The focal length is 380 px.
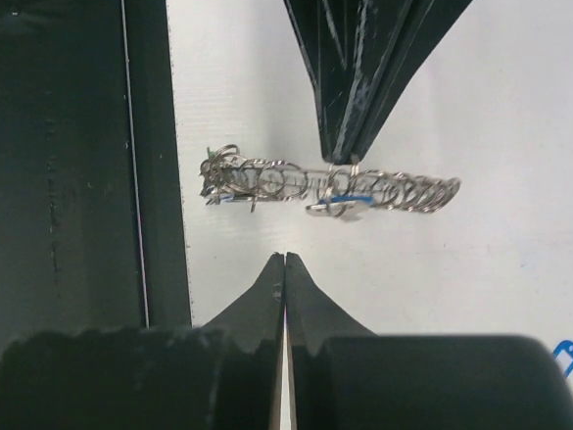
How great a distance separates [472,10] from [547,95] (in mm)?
108

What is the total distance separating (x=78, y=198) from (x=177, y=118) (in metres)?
0.101

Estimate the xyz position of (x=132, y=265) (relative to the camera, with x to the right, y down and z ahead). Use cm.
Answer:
(-12.2, 4.0, 30.2)

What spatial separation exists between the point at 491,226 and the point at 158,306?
11.76 inches

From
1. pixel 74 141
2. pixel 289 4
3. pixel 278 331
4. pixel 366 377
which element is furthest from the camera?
pixel 74 141

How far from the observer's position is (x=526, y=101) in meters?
0.360

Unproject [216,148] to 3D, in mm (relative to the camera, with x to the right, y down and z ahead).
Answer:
(-58, -55, 319)

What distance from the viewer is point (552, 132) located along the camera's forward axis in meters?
0.361

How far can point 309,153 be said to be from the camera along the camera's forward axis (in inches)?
12.90

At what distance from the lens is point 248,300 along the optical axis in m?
0.099

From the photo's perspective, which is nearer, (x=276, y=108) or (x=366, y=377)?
(x=366, y=377)

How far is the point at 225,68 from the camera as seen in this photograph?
1.067 feet

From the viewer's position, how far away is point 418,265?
13.14 inches

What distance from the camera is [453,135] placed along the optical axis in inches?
13.66

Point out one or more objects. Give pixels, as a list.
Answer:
- edge-on keyring (385, 188)

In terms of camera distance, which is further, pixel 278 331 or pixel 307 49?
pixel 307 49

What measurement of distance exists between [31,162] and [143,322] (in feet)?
0.499

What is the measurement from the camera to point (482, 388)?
3.1 cm
